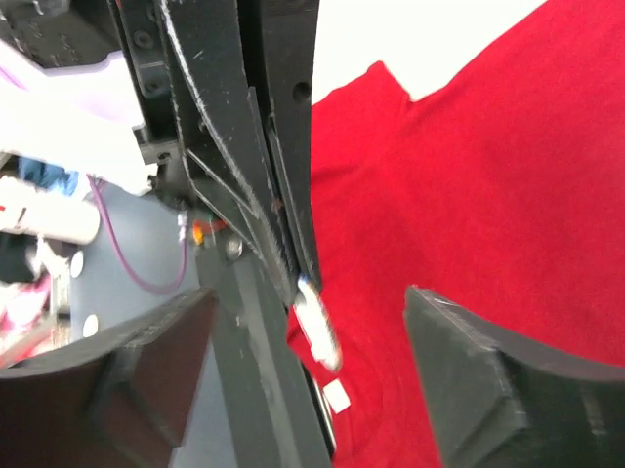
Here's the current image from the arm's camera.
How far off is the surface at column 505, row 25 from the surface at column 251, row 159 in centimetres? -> 42.4
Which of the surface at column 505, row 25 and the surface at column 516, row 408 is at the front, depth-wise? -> surface at column 516, row 408
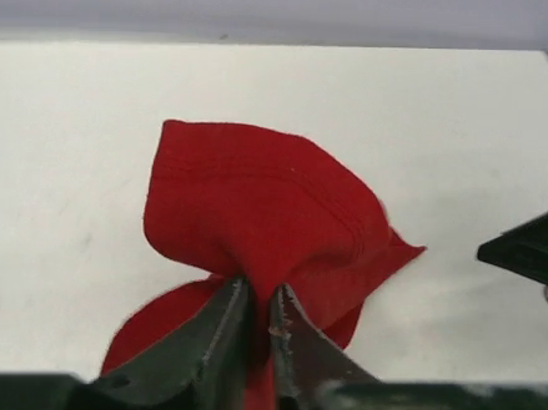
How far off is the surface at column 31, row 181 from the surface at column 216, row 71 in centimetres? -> 28.4
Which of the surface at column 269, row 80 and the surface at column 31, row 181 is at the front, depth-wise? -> surface at column 31, row 181
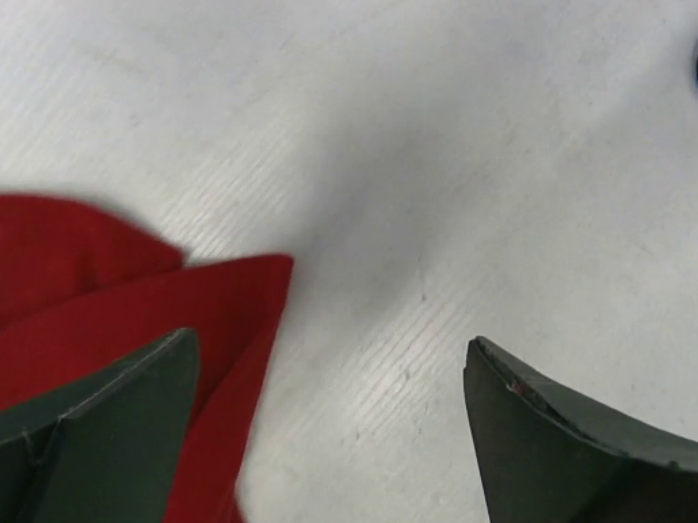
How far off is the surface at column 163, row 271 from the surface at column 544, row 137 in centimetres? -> 17.1
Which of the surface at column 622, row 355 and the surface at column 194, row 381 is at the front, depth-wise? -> surface at column 194, row 381
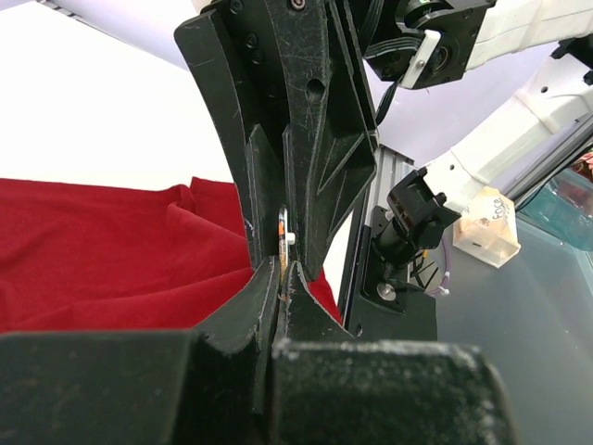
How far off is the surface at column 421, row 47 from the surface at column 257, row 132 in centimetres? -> 14.4
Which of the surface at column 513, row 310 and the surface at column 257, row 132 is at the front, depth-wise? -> surface at column 257, row 132
